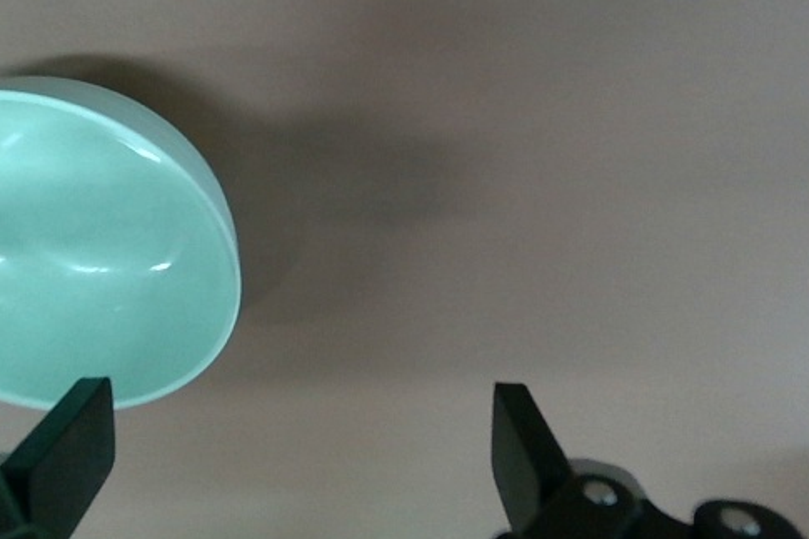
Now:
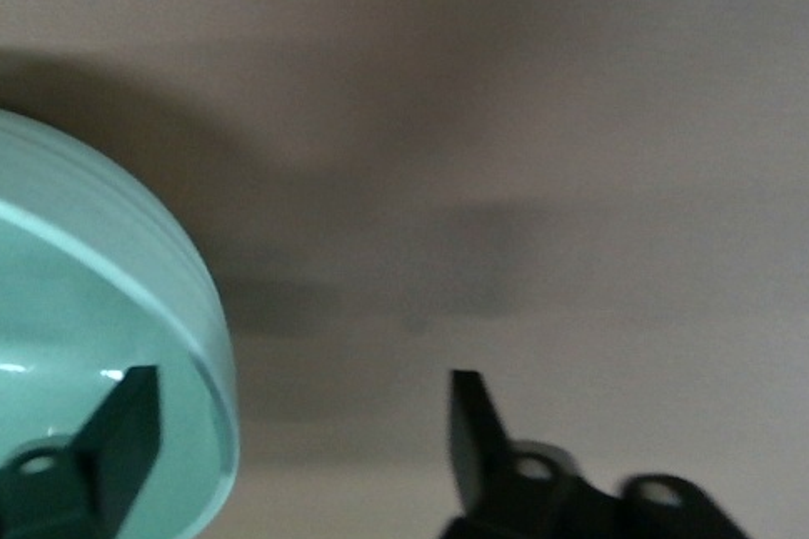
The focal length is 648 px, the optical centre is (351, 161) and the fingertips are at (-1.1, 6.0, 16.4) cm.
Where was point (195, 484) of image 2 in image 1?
[207, 330]
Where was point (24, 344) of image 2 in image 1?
[98, 253]
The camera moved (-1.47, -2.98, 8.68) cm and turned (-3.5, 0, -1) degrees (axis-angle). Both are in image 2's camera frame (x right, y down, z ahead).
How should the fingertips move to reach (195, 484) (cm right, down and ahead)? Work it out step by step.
Match in image 1: (207, 330)
Lens distortion: small
With the camera's turn undone = (207, 330) rotated by (3.5, 0, 1) degrees = (206, 286)
Shift in y = 286 − 484 = -198 px
Pixels from centre = 286 − 161 = 125 px
Depth = (focal length × move down − pixels from centre × move ahead) / shift = (648 × (-2.98) − 125 × 8.68) / (-198) = (-1931.04 − 1085) / (-198) = -3016.04 / (-198) = 15.2 cm
Right of the camera = (x − centre x) × depth / focal length = (195 − 351) × 15.2 / 648 = -3.7 cm
Down from the camera = (y − centre y) × depth / focal length = (484 − 161) × 15.2 / 648 = 7.6 cm
Offset = (right, down, depth) − fingertips = (-3.7, 7.6, 15.2) − (-1.1, 6.0, 16.4) = (-2.6, 1.6, -1.2) cm
Would closing now pinch that exact spot? maybe
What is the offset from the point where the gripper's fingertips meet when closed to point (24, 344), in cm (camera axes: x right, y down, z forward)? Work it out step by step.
Match in image 1: (98, 253)
Lens distortion: small
With the camera's turn undone = (98, 253) rotated by (3.5, 0, 1) degrees = (98, 209)
Shift in y = 209 − 344 = -135 px
Pixels from centre = 209 − 161 = 48 px
Depth = (focal length × move down − pixels from centre × move ahead) / shift = (648 × (-2.98) − 48 × 8.68) / (-135) = (-1931.04 − 416.64) / (-135) = -2347.68 / (-135) = 17.4 cm
Right of the camera = (x − centre x) × depth / focal length = (24 − 351) × 17.4 / 648 = -8.8 cm
Down from the camera = (y − centre y) × depth / focal length = (344 − 161) × 17.4 / 648 = 4.9 cm
Offset = (right, down, depth) − fingertips = (-8.8, 4.9, 17.4) − (-1.1, 6.0, 16.4) = (-7.7, -1.1, 1.0) cm
Would closing now pinch that exact spot? no
